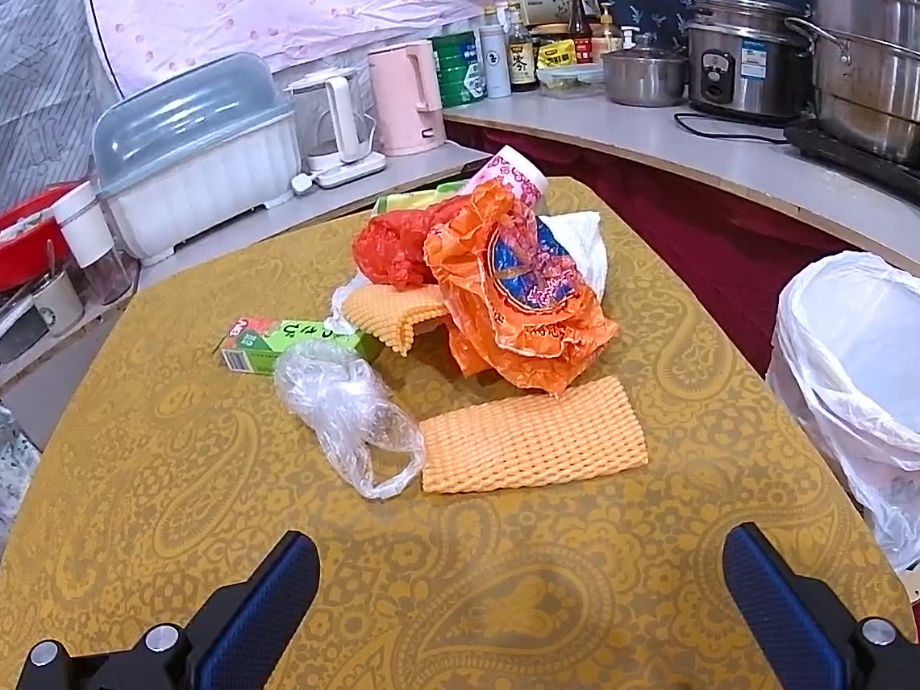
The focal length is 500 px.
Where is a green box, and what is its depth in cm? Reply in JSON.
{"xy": [253, 347], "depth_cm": 37.6}
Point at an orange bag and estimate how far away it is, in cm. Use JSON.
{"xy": [526, 313], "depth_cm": 29.4}
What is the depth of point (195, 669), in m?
0.058
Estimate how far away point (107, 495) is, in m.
0.300
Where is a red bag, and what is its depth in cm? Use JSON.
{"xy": [387, 245], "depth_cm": 36.8}
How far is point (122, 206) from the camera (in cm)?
60.5
